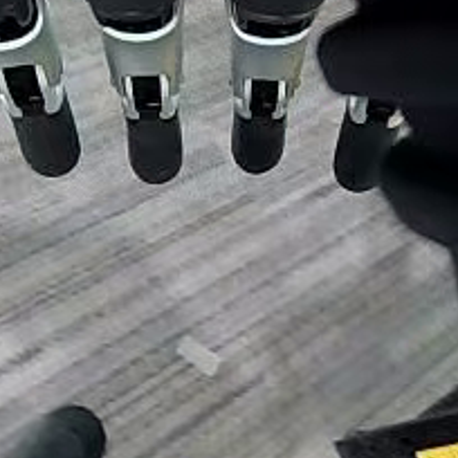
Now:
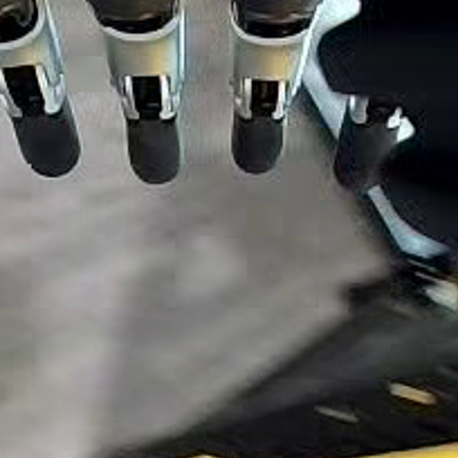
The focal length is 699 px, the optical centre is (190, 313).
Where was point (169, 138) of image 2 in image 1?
on the gripper
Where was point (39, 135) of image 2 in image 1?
on the gripper
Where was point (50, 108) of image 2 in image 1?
on the gripper
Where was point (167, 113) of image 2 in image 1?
on the gripper
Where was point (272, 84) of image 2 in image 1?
on the gripper
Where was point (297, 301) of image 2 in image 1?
out of view
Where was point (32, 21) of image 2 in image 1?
on the gripper
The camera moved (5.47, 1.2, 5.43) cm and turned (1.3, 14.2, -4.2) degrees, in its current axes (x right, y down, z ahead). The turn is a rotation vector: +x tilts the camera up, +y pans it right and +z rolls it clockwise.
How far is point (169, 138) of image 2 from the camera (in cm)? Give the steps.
In image 1: it moves with the camera, so can't triangulate
Depth by eye ≈ 19.9 cm
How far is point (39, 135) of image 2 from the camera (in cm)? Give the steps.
In image 1: it moves with the camera, so can't triangulate
Depth by eye ≈ 17.6 cm
